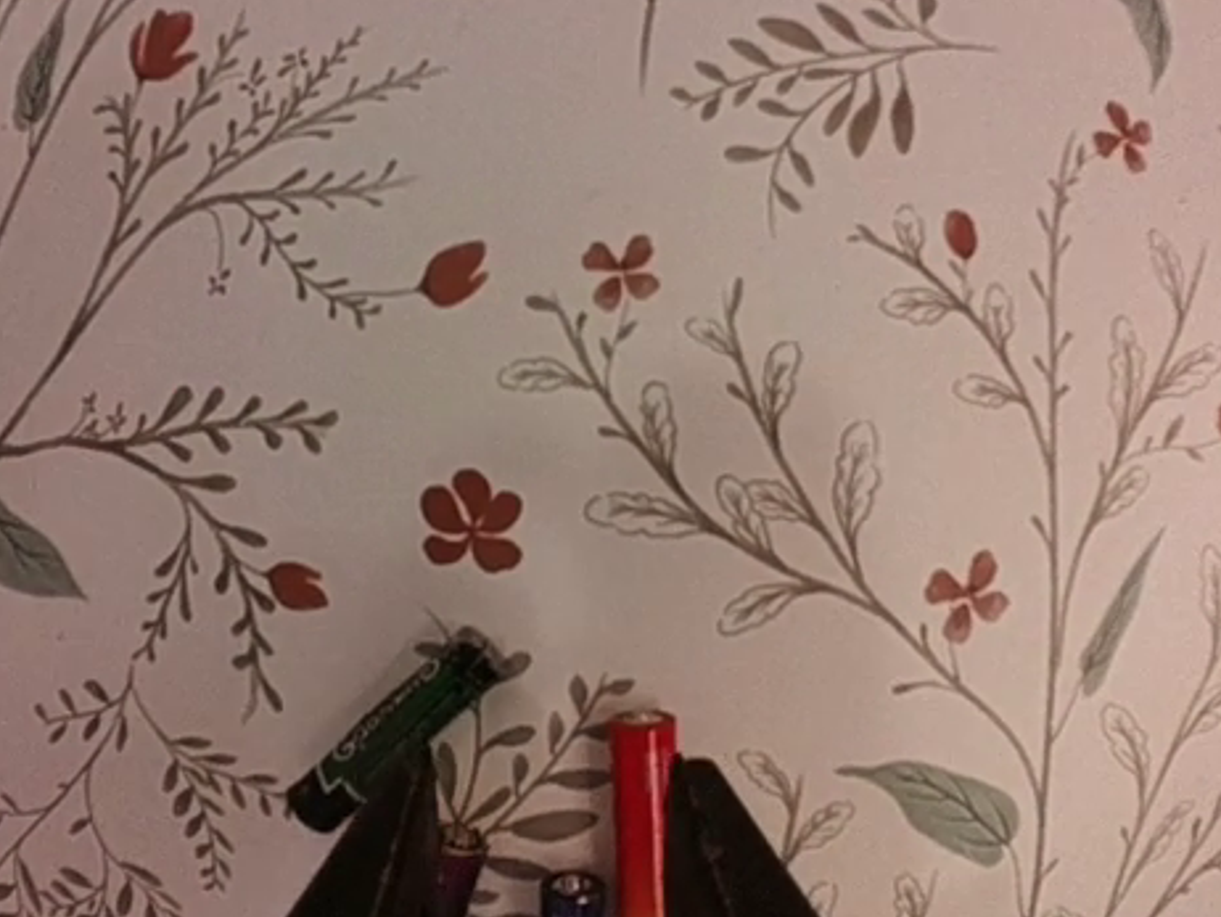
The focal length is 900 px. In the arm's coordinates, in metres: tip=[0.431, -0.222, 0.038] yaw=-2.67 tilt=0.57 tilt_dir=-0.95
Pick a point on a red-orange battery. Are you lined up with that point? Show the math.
Red-orange battery: pixel (643, 735)
Spot straight below the gripper: (576, 702)
Gap right in the picture: about 0.011 m
Gap up in the picture: about -0.003 m
Picture right, in the arm's axes = (cos(yaw), sin(yaw)) = (cos(-2.67), sin(-2.67)) = (-0.891, -0.454)
Picture up, in the arm's axes = (-sin(yaw), cos(yaw)) = (0.454, -0.891)
Move = gap right * picture right + gap up * picture up = 0.011 * (-0.891, -0.454) + (-0.003) * (0.454, -0.891) = (-0.011, -0.002) m
Target = tip + move = (0.431, -0.222) + (-0.011, -0.002) = (0.420, -0.224) m
Distance to move = sqrt((-0.011)^2 + (-0.002)^2) = 0.011 m
Lined up (within 0.02 m)? 0.011 < 0.02, so yes
